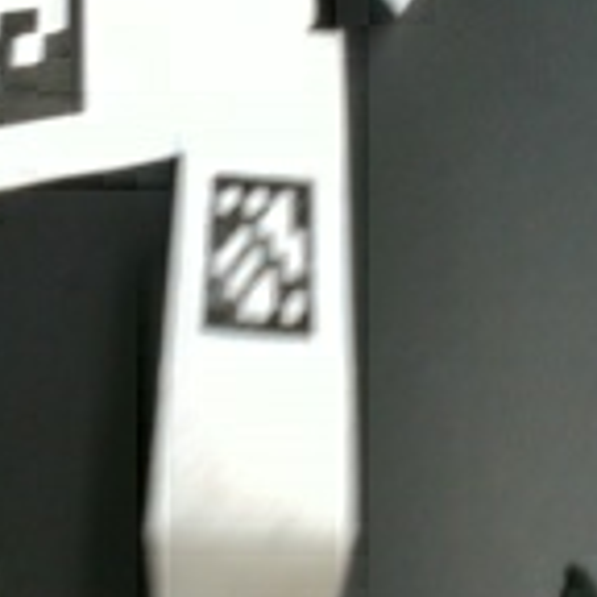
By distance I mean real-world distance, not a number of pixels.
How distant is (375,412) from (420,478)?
0.01 m

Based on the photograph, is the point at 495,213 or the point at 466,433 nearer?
the point at 466,433

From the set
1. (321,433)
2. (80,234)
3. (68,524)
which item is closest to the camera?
(321,433)

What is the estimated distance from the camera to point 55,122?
15.8 centimetres

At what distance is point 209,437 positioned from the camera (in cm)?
10.1

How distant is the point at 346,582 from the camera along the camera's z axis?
0.419ft

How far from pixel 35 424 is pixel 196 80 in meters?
0.05

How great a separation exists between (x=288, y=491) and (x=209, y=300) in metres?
0.02

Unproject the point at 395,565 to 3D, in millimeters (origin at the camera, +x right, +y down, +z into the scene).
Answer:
(19, 29, 130)

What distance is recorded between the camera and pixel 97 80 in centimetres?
16.4

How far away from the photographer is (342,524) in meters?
0.10

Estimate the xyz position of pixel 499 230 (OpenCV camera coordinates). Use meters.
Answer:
(0.047, -0.009, 0.160)

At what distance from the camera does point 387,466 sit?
0.14 metres

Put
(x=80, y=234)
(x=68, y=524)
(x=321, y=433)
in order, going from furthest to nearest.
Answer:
(x=80, y=234)
(x=68, y=524)
(x=321, y=433)

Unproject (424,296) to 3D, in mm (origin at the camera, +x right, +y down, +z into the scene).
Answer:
(28, 0, 151)

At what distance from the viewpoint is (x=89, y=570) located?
123 mm

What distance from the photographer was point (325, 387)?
106 mm

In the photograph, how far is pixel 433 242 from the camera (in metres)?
0.16

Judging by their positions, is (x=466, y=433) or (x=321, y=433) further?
(x=466, y=433)

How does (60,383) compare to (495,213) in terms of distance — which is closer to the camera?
(60,383)

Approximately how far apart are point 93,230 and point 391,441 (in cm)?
7.2

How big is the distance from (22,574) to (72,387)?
0.94 inches

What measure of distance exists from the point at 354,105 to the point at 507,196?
0.04m
